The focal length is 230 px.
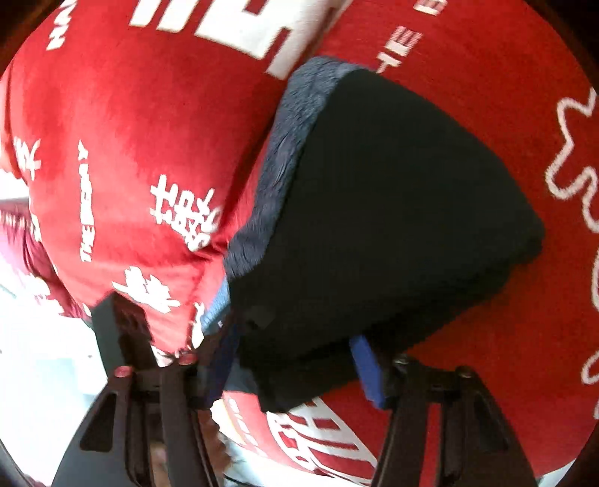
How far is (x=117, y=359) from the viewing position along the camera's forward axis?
125 mm

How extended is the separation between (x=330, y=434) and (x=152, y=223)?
44.8 centimetres

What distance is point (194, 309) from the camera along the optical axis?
71.4cm

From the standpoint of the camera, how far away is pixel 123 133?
22.0 centimetres

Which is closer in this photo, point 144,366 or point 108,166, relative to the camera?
point 144,366

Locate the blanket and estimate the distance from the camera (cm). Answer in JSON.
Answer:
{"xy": [124, 142], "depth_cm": 23.1}

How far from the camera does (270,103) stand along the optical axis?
0.703ft

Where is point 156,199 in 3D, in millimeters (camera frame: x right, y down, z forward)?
(-234, -93, 326)

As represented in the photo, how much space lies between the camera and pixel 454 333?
106 millimetres

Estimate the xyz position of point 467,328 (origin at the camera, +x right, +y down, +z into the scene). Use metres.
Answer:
(0.097, 0.041, 0.099)

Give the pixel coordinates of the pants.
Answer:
[392,210]

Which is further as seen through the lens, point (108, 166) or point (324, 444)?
point (108, 166)

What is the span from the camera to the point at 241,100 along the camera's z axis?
0.680ft

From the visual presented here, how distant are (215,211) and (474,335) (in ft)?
1.151

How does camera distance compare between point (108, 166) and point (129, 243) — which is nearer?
point (108, 166)

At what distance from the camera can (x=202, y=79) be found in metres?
0.183

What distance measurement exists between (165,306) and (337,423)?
1.951 ft

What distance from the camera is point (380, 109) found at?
108 mm

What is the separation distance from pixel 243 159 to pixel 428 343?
0.915ft
